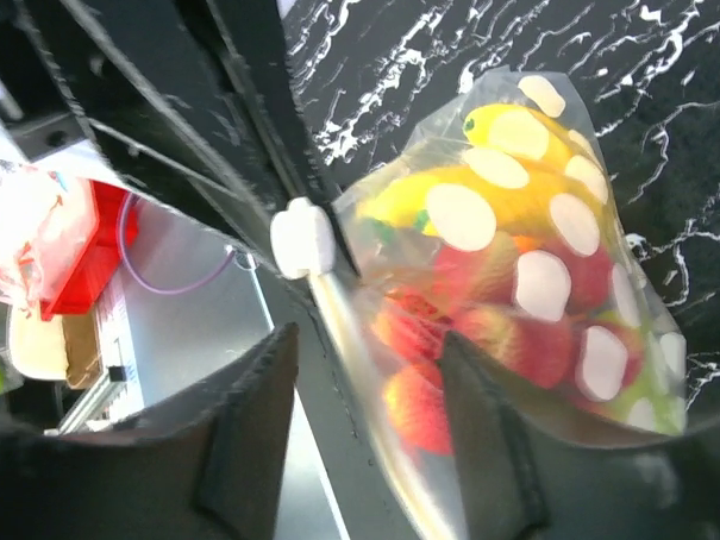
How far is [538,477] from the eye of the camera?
0.059 meters

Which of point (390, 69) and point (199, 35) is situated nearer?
point (199, 35)

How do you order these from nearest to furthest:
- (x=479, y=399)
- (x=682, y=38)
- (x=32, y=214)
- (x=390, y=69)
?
(x=479, y=399), (x=682, y=38), (x=390, y=69), (x=32, y=214)

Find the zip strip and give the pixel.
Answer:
[363, 377]

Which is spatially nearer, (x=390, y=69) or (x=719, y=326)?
(x=719, y=326)

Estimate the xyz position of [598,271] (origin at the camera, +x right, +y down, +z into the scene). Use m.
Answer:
(0.096, 0.001, 0.185)

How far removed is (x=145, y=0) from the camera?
93 millimetres

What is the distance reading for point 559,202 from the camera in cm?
19.0

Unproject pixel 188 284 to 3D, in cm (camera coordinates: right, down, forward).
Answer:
(-25.9, 2.3, 71.0)

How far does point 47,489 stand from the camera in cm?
4.0

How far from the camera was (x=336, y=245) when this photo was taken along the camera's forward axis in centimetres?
12.5

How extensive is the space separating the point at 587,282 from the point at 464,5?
1.245 feet

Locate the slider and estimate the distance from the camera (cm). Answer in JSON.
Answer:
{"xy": [304, 238], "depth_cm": 11.8}

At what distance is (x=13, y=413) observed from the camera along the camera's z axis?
7.239 ft

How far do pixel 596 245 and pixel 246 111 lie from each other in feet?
0.495

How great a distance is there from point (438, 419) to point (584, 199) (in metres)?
0.125

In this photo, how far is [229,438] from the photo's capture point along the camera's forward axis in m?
0.078

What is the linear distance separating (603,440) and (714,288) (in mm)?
302

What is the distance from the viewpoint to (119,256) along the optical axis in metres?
0.873
